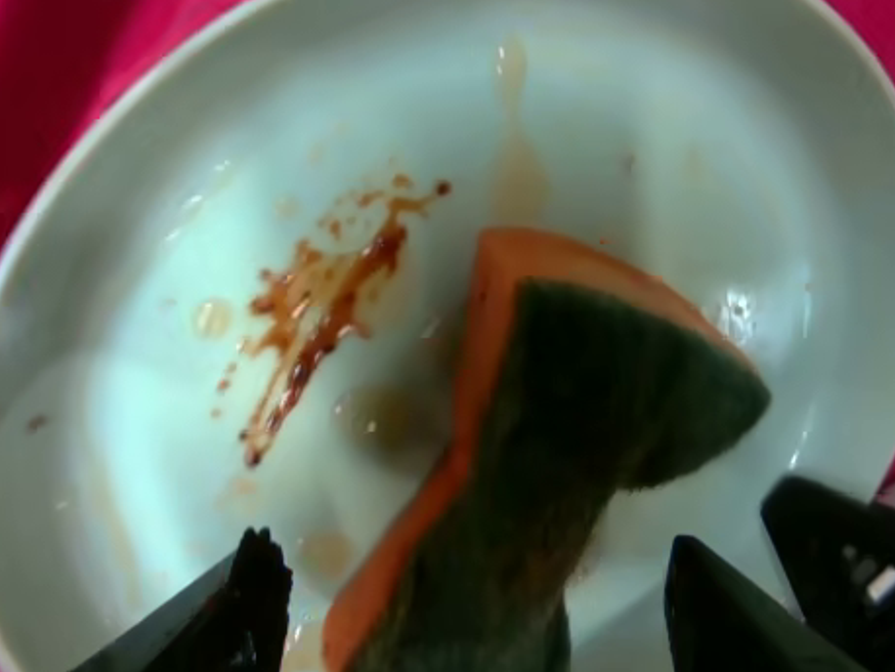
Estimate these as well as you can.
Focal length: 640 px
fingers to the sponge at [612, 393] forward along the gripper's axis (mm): 17
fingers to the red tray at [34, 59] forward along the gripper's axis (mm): 20
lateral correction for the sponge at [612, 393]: right
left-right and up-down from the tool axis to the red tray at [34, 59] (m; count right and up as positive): [-0.057, 0.070]
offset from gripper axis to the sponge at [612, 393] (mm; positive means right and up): [23, 21]
